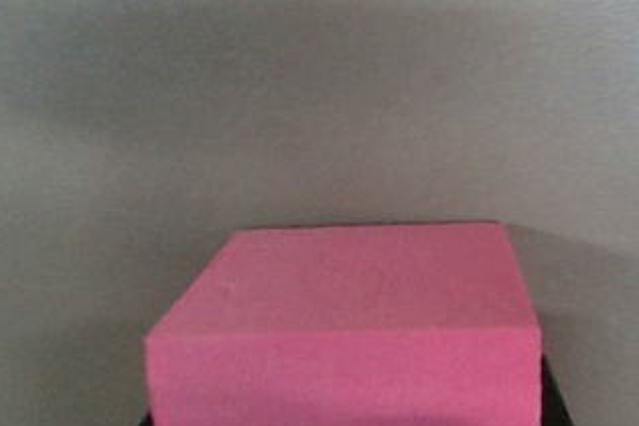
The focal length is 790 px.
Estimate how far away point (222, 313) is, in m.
0.127
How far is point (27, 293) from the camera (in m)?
0.182
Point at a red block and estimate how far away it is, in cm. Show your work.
Pixel: (343, 376)
Endpoints: (153, 403), (538, 403)
Span in the image = 538 - 153 = 385 px
Actual span ≈ 5.9 cm
Distance from the camera = focal length * actual span / span in the image = 790 * 5.9 / 385 = 12.1 cm
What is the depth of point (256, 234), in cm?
17.2
